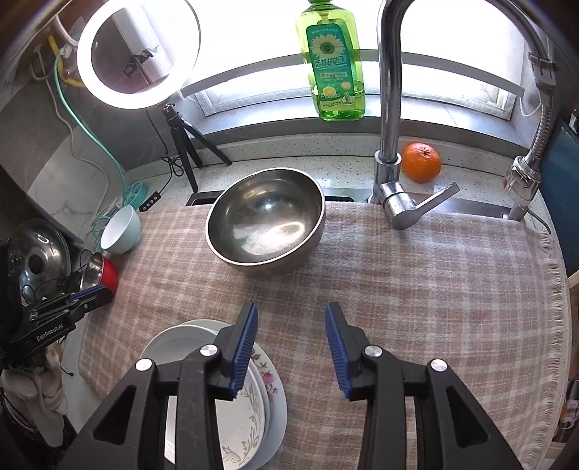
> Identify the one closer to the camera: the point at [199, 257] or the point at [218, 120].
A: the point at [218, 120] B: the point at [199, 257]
B: the point at [199, 257]
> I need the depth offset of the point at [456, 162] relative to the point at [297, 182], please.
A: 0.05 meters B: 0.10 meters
A: 0.05 meters
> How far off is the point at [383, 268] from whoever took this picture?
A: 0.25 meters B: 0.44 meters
A: 0.25 meters
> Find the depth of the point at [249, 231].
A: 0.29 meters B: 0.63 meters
A: 0.29 meters
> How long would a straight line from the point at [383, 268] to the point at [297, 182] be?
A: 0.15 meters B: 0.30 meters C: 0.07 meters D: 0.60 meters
A: 0.15 meters
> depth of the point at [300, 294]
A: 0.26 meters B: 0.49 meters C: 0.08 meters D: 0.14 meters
A: 0.26 meters
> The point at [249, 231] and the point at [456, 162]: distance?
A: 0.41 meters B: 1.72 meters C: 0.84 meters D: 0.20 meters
A: 0.41 meters
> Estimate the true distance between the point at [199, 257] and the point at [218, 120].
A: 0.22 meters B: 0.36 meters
B: 0.36 meters
